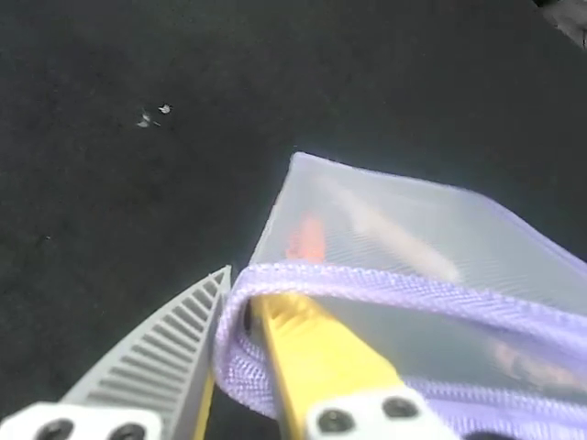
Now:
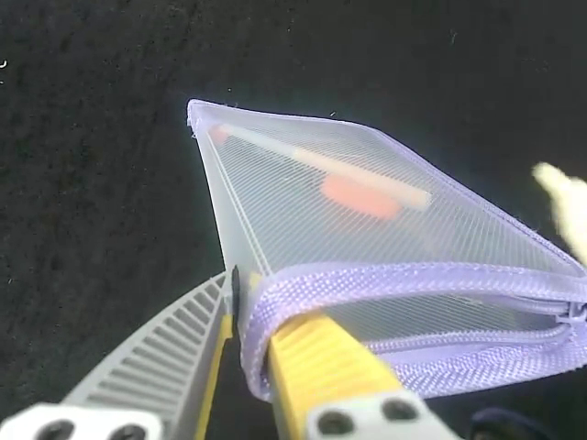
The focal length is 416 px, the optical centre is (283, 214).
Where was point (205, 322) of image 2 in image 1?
on the gripper
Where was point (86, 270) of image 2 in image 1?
hidden
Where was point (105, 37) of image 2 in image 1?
[261, 103]
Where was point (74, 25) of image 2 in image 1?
[238, 84]
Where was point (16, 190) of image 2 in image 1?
[135, 222]
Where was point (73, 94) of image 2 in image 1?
[217, 147]
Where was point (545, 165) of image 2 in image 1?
out of view
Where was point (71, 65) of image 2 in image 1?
[223, 120]
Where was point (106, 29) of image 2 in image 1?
[265, 96]
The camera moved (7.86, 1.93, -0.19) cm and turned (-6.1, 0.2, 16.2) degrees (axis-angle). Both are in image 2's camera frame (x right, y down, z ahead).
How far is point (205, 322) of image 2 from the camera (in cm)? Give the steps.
In image 1: it moves with the camera, so can't triangulate
Estimated depth ≈ 10.8 cm
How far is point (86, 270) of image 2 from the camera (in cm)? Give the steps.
In image 1: hidden, so can't triangulate
Estimated depth ≈ 27.9 cm
